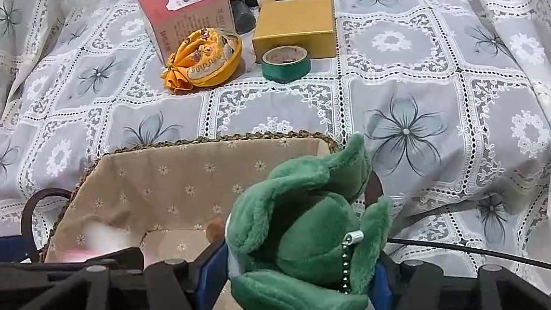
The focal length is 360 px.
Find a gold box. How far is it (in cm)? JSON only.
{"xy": [303, 22], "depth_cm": 36.5}
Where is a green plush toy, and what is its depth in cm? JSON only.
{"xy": [295, 277], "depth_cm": 12.4}
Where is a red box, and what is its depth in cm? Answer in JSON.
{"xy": [183, 5], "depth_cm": 37.7}
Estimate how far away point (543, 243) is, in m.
0.318
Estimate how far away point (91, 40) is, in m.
0.478
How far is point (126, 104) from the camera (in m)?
0.364
